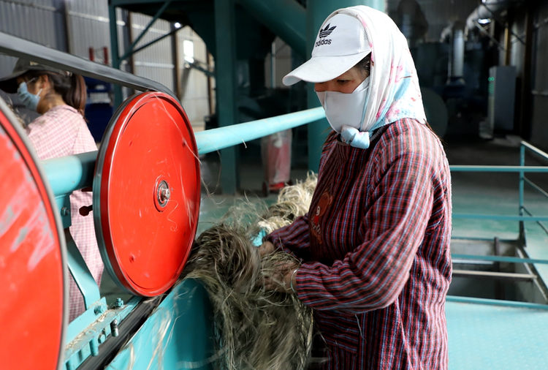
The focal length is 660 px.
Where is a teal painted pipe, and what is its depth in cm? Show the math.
Position in the image: (206, 141)
Edges: (46, 176), (324, 112)
Size in pixels = √((324 − 46)² + (176 − 112)²) = 285 px
Real size ≈ 83.4 cm
Depth = focal length × real size / size in pixels = 660 × 83.4 / 285 = 193.1 cm
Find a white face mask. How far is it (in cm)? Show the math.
Position in the image: (345, 107)
Edges: (326, 116), (368, 93)
Size in pixels = √((368 − 326)² + (116 − 93)²) = 48 px
Real size ≈ 13.2 cm
Depth = focal length × real size / size in pixels = 660 × 13.2 / 48 = 181.5 cm
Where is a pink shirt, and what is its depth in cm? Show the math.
Position in the image: (67, 143)
Edges: (57, 107), (85, 308)
Size in pixels = √((85 − 57)² + (308 − 107)²) = 203 px
Real size ≈ 89.8 cm
Depth = focal length × real size / size in pixels = 660 × 89.8 / 203 = 292.0 cm
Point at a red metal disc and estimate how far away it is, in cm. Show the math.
Position in the image: (147, 193)
Edges: (143, 295), (152, 92)
Size in pixels = √((152 − 143)² + (295 − 92)²) = 203 px
Real size ≈ 49.6 cm
Depth = focal length × real size / size in pixels = 660 × 49.6 / 203 = 161.3 cm
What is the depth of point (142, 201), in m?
1.600
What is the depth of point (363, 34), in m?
1.710
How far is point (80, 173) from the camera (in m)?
1.434
